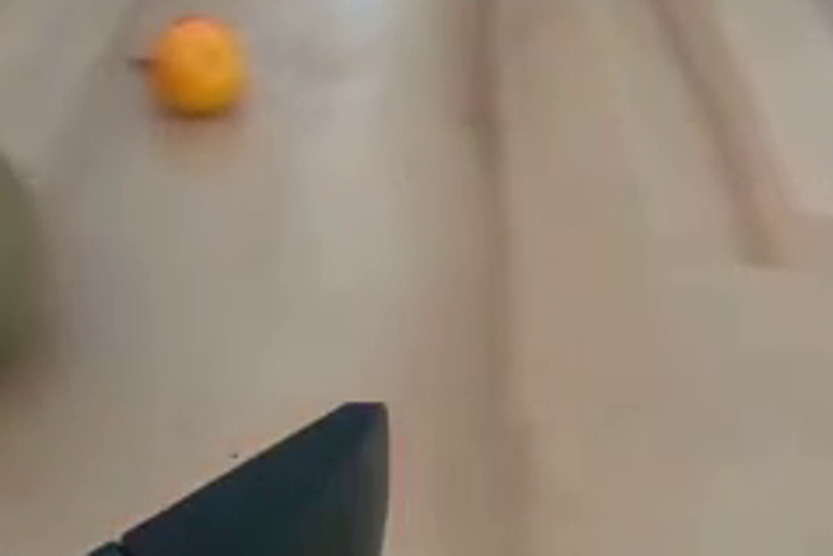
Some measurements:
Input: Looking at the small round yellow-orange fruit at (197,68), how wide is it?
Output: I'd say 3.0 cm.
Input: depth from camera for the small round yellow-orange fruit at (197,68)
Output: It's 36.2 cm away.
